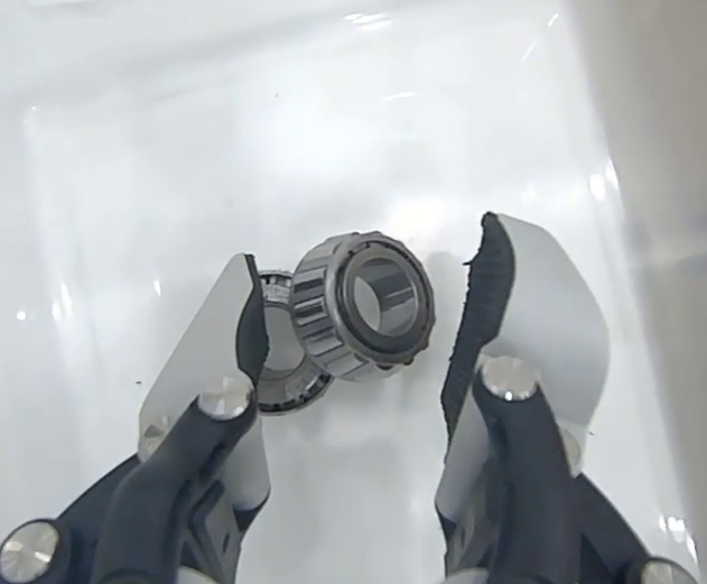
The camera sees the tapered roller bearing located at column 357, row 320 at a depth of 5 inches.
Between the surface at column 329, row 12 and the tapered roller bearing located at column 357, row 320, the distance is 4 inches.
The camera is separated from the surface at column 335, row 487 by 6 inches.
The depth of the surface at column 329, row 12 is 6 inches.
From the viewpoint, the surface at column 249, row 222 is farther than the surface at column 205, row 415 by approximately 3 inches.
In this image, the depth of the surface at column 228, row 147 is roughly 6 inches.
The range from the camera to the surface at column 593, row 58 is 6 inches.
